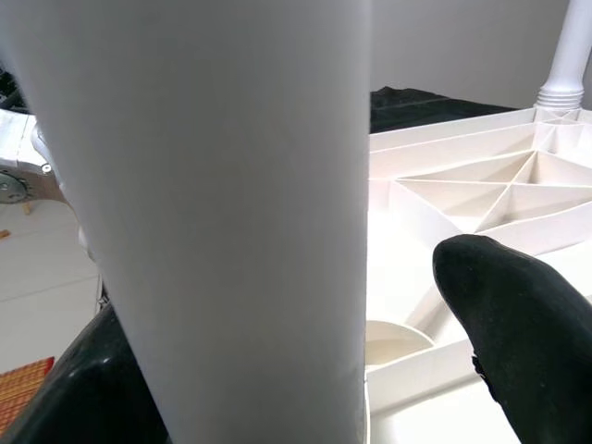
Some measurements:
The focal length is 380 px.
how much farther point <477, 334> is than point <213, 13>	1.4 inches
camera-to-point <534, 111> distance	20.9 inches
point <143, 91> z-depth	1.9 inches
point <87, 51> z distance from camera	1.8 inches
more distant of point <482, 168> / point <130, 91>	point <482, 168>
